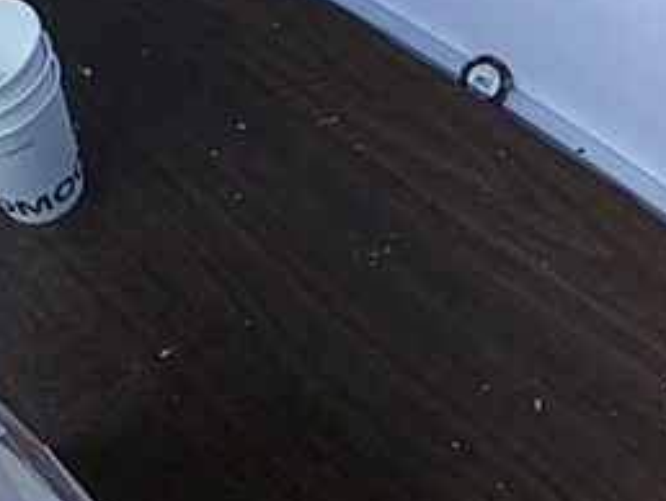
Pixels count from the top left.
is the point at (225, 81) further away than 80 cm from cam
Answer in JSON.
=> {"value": false}
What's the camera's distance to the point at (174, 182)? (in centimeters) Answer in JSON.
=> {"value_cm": 59.1}
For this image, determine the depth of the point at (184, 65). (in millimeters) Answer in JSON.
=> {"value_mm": 647}
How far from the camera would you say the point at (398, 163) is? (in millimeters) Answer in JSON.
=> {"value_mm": 593}
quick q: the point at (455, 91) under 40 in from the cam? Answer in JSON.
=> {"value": true}
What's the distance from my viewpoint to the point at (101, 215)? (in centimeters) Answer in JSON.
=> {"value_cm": 57.8}
